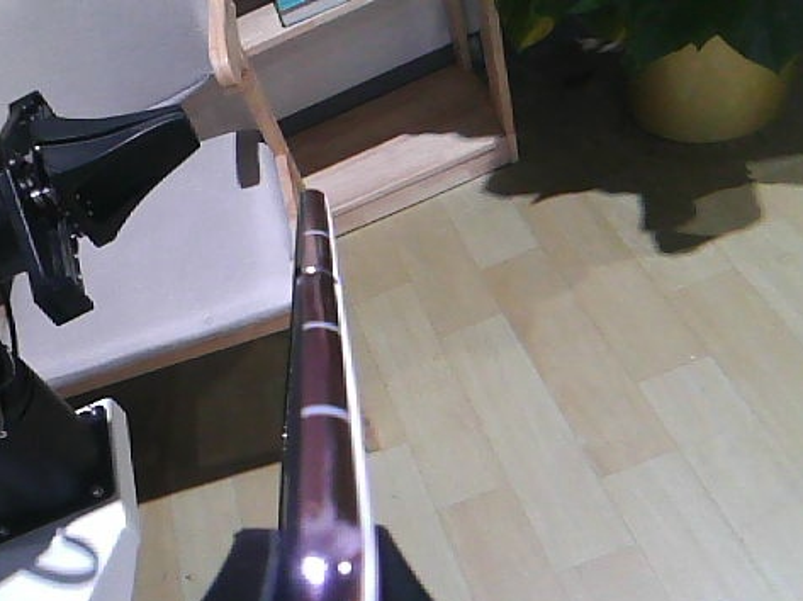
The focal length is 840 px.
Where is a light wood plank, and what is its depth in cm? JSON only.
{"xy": [550, 474], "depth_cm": 131.3}
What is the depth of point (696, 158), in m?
1.623
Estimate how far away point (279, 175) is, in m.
1.244
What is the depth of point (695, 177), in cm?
160.1
